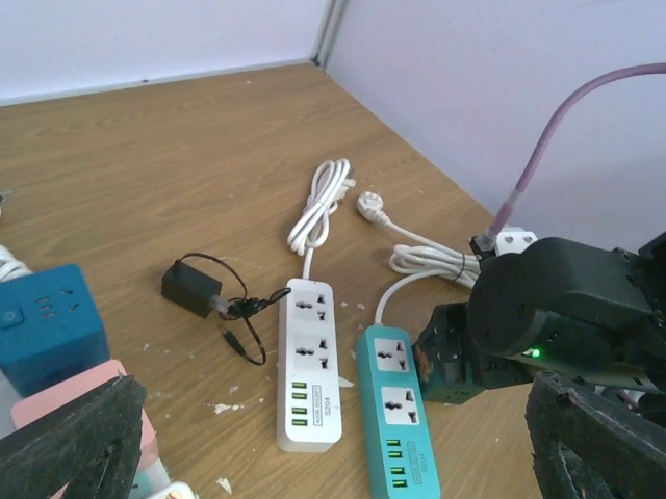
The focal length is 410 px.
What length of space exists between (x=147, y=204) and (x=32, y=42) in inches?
9.72

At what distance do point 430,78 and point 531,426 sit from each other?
0.720 meters

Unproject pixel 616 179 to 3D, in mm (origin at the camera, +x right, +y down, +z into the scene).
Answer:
(411, -107, 582)

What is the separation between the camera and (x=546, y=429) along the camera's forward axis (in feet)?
0.282

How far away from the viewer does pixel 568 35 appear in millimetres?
556

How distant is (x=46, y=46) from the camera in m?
0.492

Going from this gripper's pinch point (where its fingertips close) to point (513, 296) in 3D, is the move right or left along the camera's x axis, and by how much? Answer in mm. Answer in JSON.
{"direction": "right", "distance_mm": 96}

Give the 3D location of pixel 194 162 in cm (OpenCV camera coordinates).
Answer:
(-17.5, -11.6, 51.8)

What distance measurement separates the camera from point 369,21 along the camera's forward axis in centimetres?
74.7

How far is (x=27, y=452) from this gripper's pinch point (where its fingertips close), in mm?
58

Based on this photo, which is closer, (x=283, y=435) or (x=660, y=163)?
(x=283, y=435)

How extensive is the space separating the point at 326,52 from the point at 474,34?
31.5 cm

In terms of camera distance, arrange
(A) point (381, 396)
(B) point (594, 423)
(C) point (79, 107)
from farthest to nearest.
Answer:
(C) point (79, 107) → (A) point (381, 396) → (B) point (594, 423)

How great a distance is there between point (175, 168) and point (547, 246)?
0.435m

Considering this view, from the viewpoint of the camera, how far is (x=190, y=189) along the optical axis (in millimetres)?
489

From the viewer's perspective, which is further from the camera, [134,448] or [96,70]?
[96,70]

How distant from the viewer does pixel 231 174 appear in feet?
1.736

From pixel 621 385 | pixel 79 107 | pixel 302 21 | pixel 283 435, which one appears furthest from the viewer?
pixel 302 21

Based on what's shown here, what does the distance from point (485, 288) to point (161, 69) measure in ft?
1.980

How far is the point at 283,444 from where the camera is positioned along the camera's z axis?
0.333 m

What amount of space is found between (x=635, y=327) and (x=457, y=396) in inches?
8.12

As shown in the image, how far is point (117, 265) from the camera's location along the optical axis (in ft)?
1.302

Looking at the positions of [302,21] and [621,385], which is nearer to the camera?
[621,385]

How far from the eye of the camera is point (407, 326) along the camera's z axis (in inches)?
18.37

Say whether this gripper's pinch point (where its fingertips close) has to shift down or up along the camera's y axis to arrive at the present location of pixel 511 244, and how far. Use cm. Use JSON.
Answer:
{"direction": "up", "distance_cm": 4.2}

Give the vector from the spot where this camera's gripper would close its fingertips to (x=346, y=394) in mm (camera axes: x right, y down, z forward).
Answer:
(13, 101, 296)

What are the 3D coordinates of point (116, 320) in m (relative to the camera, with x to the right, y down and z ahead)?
(-0.193, 0.060, 0.364)
